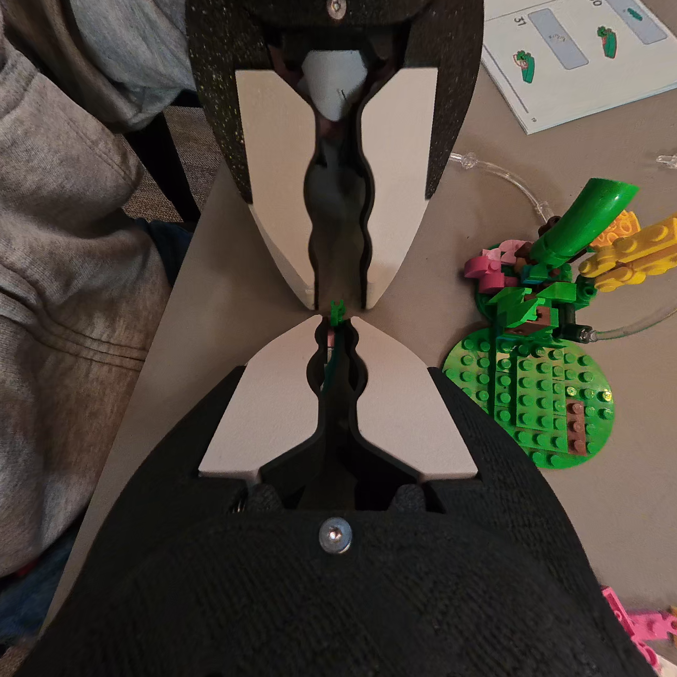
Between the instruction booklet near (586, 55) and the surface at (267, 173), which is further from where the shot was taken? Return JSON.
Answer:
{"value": "instruction booklet near (586, 55)"}
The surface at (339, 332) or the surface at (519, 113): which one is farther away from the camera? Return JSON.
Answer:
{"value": "surface at (519, 113)"}
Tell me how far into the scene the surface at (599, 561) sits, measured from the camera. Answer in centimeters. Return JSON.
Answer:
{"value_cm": 12.2}
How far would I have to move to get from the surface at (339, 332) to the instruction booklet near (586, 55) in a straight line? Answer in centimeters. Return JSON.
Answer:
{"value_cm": 25.1}
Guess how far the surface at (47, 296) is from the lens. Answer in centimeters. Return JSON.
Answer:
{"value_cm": 13.4}
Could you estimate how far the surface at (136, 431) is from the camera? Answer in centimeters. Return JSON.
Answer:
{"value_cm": 13.7}
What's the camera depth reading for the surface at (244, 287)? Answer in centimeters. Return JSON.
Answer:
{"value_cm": 15.5}
